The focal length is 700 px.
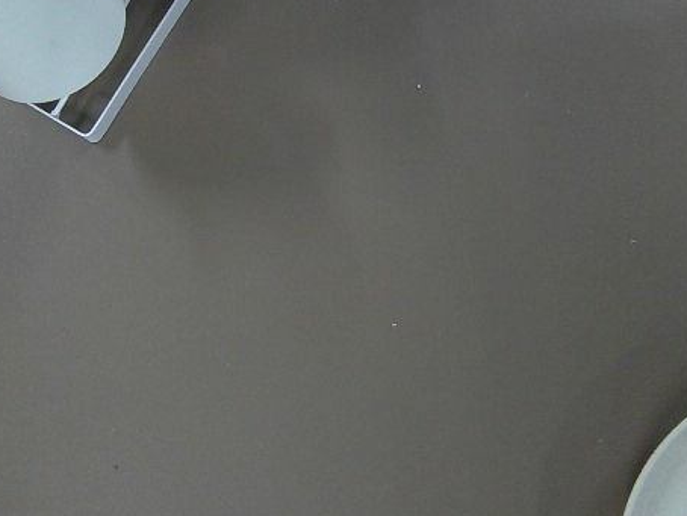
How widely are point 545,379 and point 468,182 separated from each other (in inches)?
4.40

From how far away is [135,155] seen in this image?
393 mm

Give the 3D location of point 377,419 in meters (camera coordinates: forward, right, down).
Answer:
(0.380, 0.018, 0.086)

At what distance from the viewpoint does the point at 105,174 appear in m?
0.392

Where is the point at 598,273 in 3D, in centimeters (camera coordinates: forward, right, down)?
(38.7, 13.5, 0.8)

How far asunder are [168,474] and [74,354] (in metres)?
0.083

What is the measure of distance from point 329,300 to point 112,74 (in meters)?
0.180

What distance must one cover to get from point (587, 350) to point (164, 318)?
22.7 centimetres

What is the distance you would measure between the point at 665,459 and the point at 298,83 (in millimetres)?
272

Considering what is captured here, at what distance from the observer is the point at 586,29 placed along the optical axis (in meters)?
0.398

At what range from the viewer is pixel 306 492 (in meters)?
0.377

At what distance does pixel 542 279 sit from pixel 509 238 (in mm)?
28

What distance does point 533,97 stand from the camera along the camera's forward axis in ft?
1.296

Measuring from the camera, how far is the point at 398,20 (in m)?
0.399

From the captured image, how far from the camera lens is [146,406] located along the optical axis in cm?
38.1

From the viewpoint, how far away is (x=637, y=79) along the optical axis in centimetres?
39.6

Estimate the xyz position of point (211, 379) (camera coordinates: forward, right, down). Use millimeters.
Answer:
(382, -72, 66)

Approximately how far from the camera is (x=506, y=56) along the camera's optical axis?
39.7 cm
